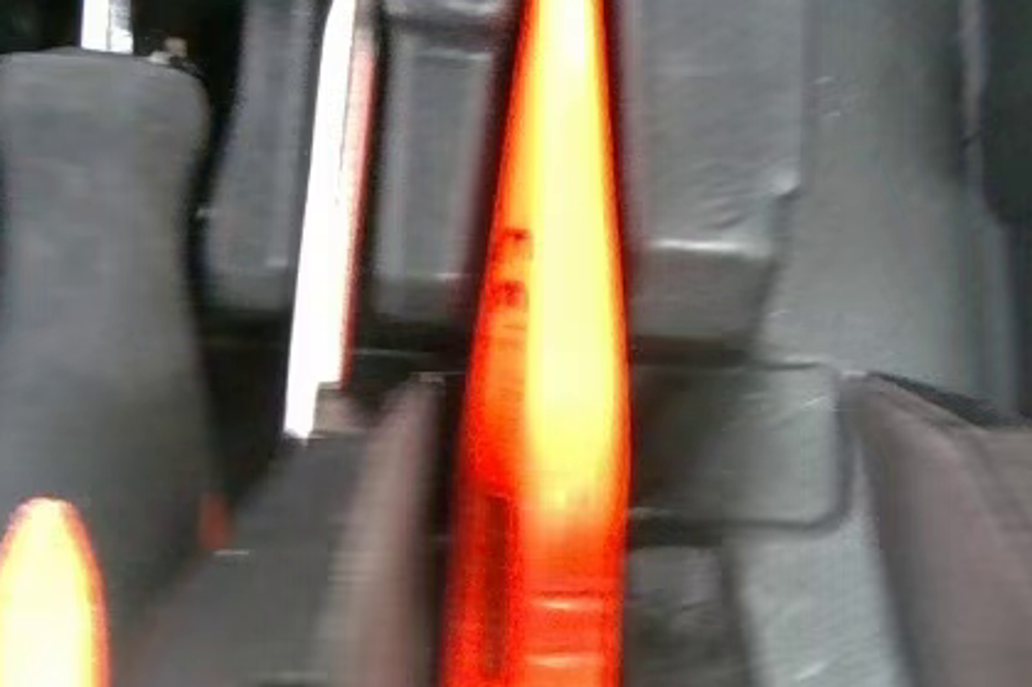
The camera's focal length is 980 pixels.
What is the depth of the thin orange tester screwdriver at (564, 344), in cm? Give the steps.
Physical size ≈ 1.4 cm
Endpoints: (476, 340), (624, 348)
Size in pixels = √((624 - 476)² + (348 - 340)²) = 148 px
Depth = focal length · physical size / size in pixels = 980 · 1.4 / 148 = 9.3 cm
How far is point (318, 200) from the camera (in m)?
0.089
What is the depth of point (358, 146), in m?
0.091
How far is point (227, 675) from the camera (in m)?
0.067
